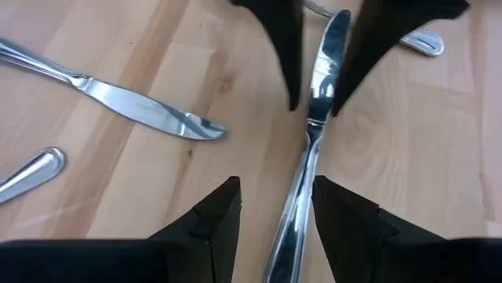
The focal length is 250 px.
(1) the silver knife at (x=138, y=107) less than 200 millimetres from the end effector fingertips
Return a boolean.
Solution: true
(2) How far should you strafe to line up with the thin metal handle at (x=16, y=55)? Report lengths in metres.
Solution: 0.194 metres left
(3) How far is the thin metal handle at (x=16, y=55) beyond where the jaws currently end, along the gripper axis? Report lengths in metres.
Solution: 0.111 metres
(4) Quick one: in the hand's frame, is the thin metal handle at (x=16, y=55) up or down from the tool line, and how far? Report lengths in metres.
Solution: 0.050 metres up
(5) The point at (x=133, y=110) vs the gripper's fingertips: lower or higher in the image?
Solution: higher
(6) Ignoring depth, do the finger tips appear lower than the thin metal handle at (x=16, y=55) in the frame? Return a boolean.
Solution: true
